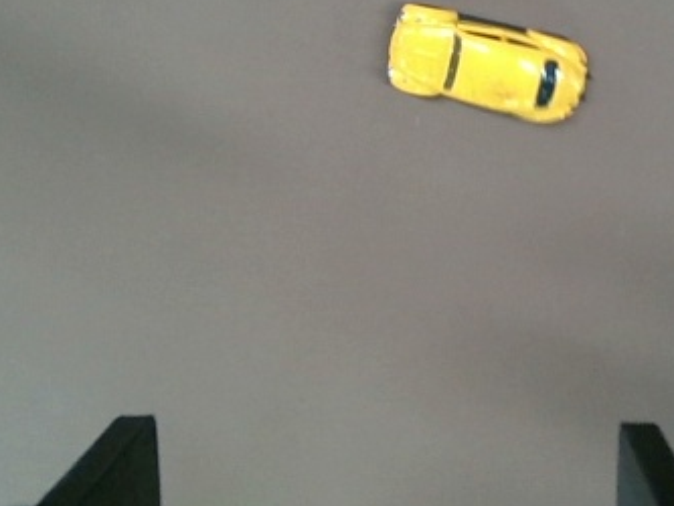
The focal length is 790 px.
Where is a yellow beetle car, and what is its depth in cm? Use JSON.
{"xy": [529, 73], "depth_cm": 40.0}
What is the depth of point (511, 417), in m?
0.483
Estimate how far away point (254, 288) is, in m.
0.482
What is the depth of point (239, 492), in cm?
52.0
